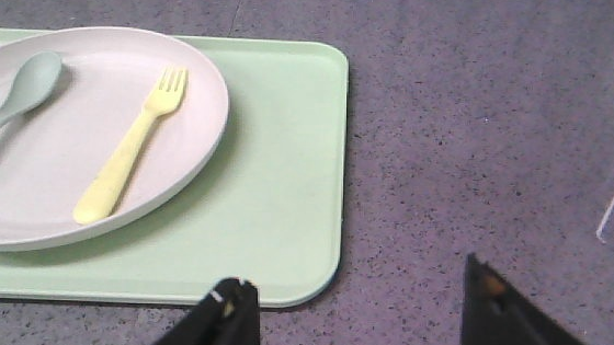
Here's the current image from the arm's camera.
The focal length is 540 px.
**Question:** Would a line sliding down from the top of the photo reach the pale blue-green spoon at 36,76 before the fork at 98,202?
**Answer:** yes

**Question:** On which side should I place a label so it stays clear of the pale blue-green spoon at 36,76, right or left?
**Answer:** right

**Question:** Swiping the fork at 98,202 toward the gripper: left or right, from the camera's view?
**Answer:** right

